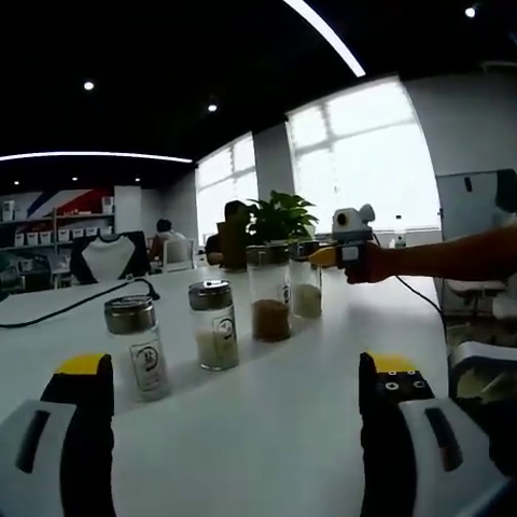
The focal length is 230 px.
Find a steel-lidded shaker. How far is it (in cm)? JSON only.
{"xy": [210, 296], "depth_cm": 20.8}
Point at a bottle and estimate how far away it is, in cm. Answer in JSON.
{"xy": [267, 261], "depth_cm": 26.8}
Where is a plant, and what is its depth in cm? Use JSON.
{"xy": [281, 218], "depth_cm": 98.6}
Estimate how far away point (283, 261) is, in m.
0.270
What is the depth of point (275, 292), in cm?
26.9
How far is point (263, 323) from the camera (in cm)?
27.4
